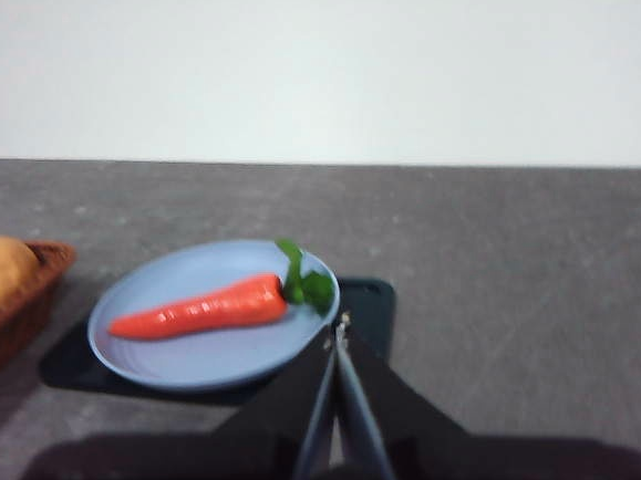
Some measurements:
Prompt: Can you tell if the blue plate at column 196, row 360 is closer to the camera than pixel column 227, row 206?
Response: yep

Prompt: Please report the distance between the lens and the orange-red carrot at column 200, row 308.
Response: 15.8 in

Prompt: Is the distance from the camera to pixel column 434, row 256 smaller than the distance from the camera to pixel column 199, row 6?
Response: yep

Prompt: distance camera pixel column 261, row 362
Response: 14.9 in

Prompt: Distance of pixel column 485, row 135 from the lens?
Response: 28.5 in

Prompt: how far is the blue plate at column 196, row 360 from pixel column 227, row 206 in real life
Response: 12.3 in

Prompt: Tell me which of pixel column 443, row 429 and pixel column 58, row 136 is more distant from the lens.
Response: pixel column 58, row 136

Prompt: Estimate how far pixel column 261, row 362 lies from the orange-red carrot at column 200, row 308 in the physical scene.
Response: 2.7 in

